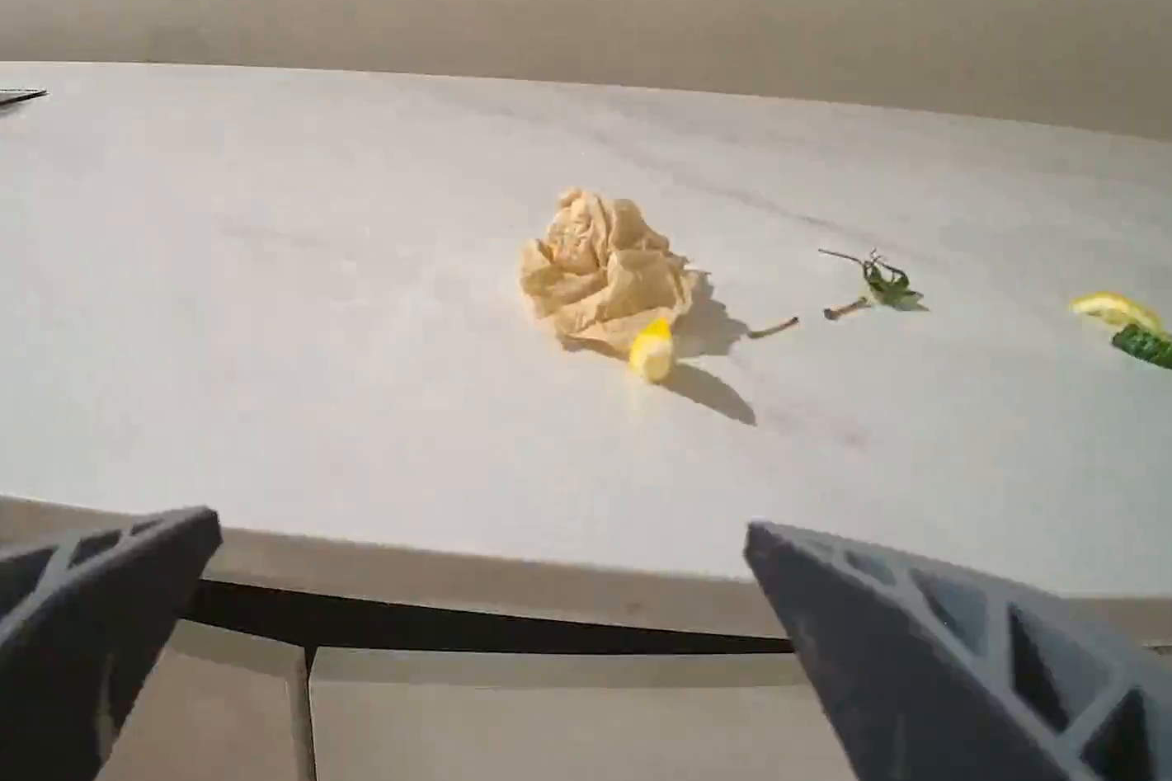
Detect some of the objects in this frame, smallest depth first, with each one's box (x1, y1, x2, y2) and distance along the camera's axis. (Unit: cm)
- yellow lemon piece: [628, 318, 675, 383], 23.0 cm
- crumpled beige paper: [519, 189, 695, 355], 26.6 cm
- yellow lemon piece: [1070, 292, 1165, 334], 29.7 cm

